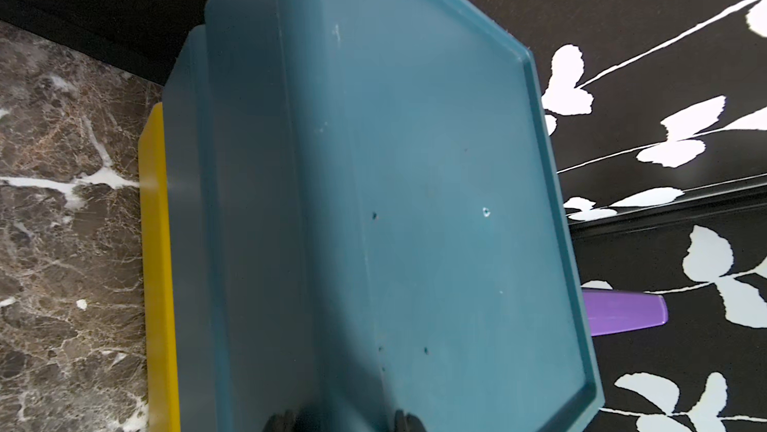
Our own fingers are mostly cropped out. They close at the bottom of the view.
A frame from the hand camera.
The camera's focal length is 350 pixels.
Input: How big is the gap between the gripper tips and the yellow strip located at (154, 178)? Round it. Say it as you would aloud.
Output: Nineteen centimetres
